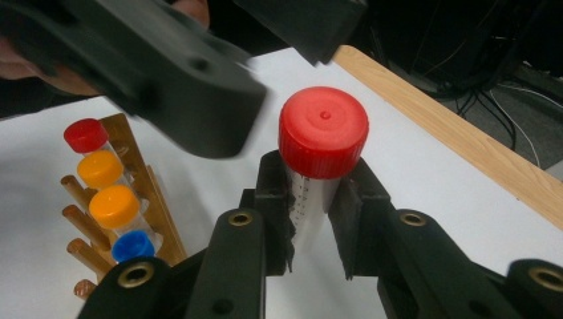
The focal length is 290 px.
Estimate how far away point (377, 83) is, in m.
0.492
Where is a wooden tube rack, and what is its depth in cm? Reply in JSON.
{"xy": [92, 253], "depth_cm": 19.2}
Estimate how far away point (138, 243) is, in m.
0.134
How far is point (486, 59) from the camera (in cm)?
139.0
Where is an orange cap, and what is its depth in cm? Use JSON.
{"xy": [114, 204], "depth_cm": 14.4}
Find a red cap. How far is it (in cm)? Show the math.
Position in the image: (323, 116)
Endpoints: (306, 176), (335, 89)
Size in the image = sqrt((335 - 306)^2 + (176 - 89)^2) = 92 px
Actual size: about 1.9 cm
Depth = focal length * actual size / size in the image = 290 * 1.9 / 92 = 6.0 cm
